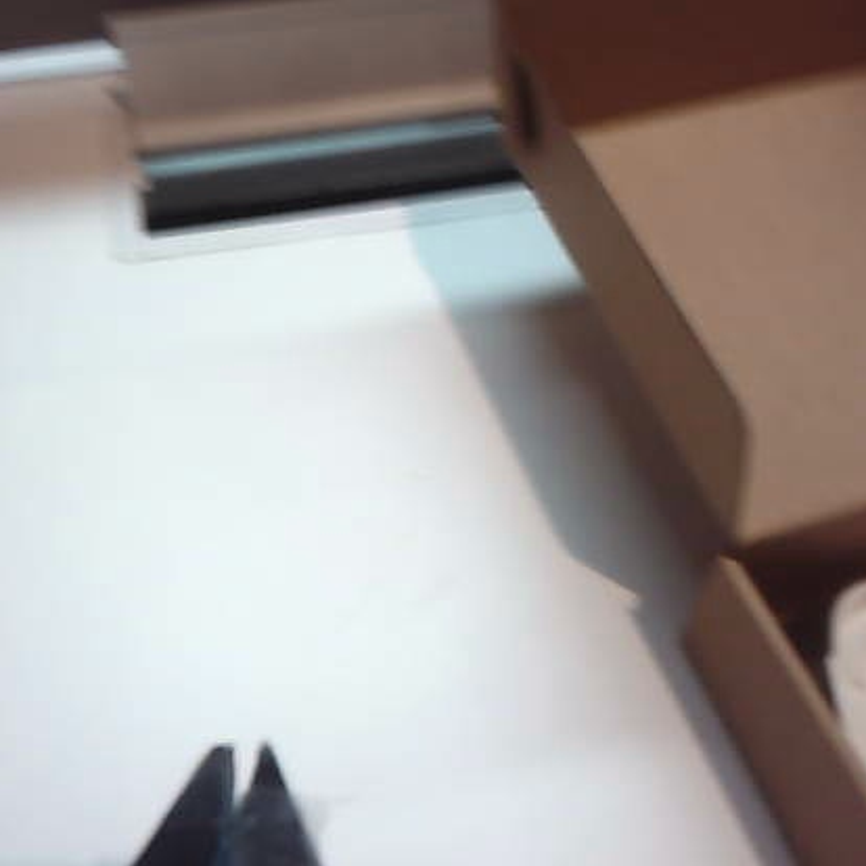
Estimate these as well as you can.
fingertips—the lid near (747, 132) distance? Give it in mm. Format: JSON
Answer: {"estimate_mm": 374}
